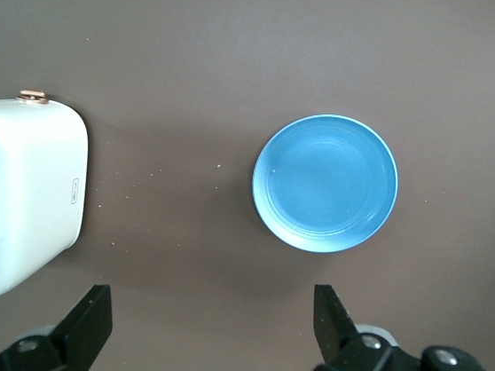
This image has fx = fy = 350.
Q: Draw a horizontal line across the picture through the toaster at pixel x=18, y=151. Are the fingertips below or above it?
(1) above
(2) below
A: (2) below
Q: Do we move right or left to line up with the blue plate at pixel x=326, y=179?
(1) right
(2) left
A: (1) right
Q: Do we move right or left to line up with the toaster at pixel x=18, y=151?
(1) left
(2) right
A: (1) left
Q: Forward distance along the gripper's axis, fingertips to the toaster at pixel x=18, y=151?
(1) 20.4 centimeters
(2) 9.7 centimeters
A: (1) 20.4 centimeters
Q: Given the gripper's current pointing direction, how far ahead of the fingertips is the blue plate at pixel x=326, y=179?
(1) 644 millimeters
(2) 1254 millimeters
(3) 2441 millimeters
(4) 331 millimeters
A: (4) 331 millimeters
